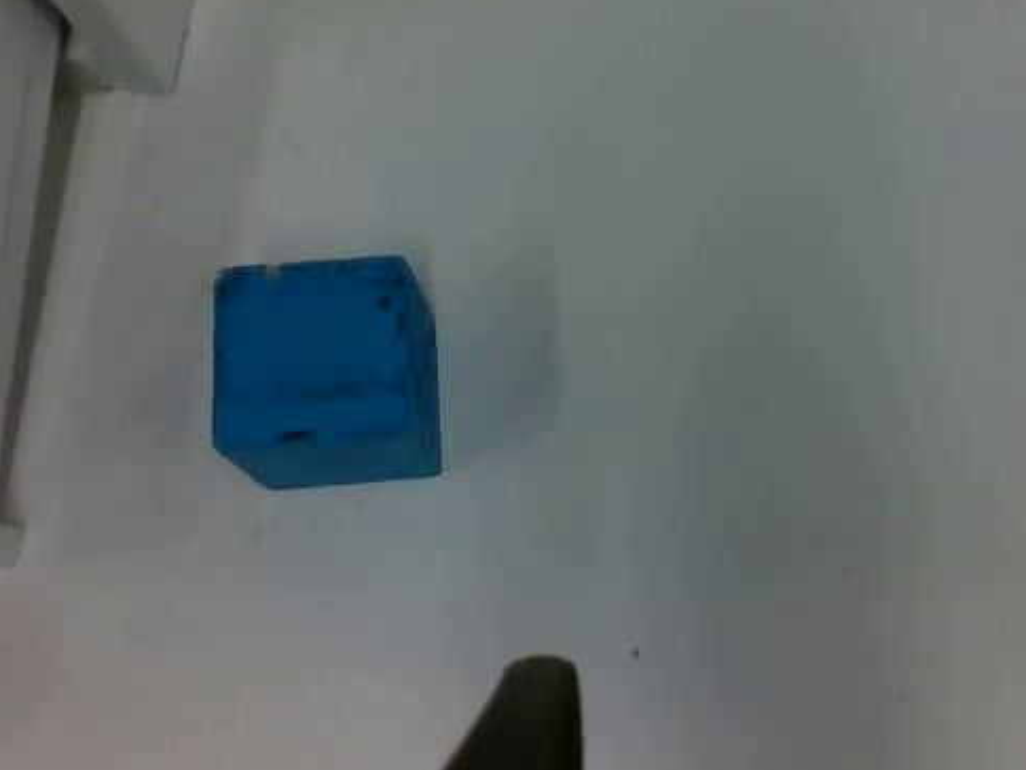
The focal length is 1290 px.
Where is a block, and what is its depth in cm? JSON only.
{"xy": [326, 375], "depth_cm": 33.0}
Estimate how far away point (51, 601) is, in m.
0.363
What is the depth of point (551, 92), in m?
0.411
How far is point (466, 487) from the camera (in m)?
0.372
